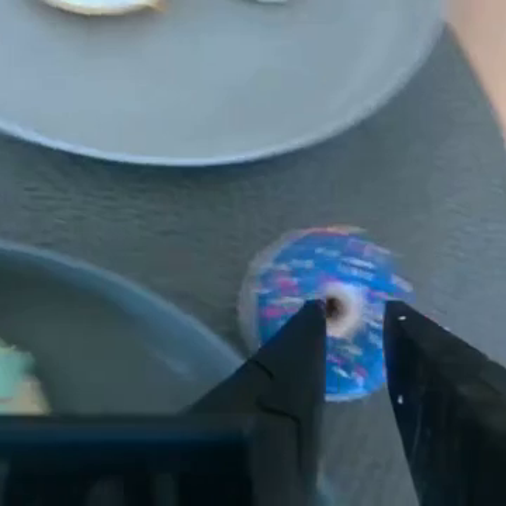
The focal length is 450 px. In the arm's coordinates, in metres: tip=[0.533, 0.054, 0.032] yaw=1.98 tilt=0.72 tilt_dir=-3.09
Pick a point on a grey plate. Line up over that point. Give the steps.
Grey plate: pixel (221, 82)
Spot straight below the gripper: (332, 335)
Error right in the picture ≈ -0.032 m
Error up in the picture ≈ 0.076 m
Picture right, in the arm's axes = (cos(yaw), sin(yaw)) = (cos(1.98), sin(1.98)) = (-0.398, 0.917)
Picture up, in the arm's axes = (-sin(yaw), cos(yaw)) = (-0.917, -0.398)
Move = error right × picture right + error up × picture up = -0.032 × (-0.398, 0.917) + 0.076 × (-0.917, -0.398) = (-0.057, -0.060) m
Goal = tip + move = (0.533, 0.054) + (-0.057, -0.060) = (0.476, -0.006) m
Length of the move = √((-0.057)² + (-0.060)²) = 0.083 m
Lined up to begin with (within 0.02 m)? 0.083 ≥ 0.02, so no
